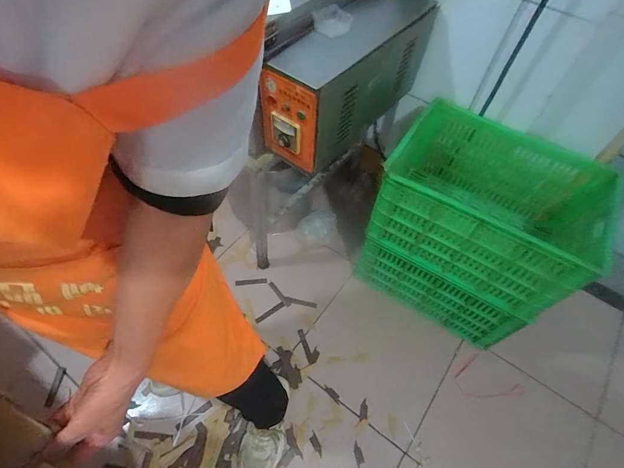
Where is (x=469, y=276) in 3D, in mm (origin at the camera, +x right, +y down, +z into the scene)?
(412, 112, 933)

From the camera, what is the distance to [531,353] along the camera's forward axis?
1.120m

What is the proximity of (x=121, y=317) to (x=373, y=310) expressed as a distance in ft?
3.117

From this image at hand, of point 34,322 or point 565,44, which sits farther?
point 565,44

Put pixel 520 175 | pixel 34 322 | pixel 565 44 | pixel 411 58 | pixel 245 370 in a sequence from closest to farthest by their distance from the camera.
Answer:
pixel 34 322 → pixel 245 370 → pixel 565 44 → pixel 411 58 → pixel 520 175

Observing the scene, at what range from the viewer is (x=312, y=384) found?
103.8 centimetres

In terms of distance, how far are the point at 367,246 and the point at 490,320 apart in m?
0.396

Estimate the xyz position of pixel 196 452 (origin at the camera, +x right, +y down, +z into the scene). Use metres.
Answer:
(-0.304, 0.576, 0.920)

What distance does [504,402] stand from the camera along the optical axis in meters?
1.065

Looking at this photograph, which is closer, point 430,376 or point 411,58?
point 411,58

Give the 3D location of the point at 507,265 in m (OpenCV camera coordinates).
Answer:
(0.459, 0.074, 0.842)

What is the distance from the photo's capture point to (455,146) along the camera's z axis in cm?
105.2

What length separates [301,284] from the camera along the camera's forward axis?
1.209 meters

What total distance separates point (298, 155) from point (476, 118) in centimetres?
48.4

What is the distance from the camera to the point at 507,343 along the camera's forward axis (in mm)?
1106

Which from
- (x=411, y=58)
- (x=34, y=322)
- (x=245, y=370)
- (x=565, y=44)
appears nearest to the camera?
(x=34, y=322)

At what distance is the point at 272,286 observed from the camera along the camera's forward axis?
1.209 metres

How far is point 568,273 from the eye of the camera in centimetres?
75.7

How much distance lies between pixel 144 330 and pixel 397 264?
836mm

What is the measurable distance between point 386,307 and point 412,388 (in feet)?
0.866

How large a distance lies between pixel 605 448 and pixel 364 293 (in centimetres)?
82.2

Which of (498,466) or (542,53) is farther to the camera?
(498,466)

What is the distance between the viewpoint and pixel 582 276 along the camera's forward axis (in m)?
0.742
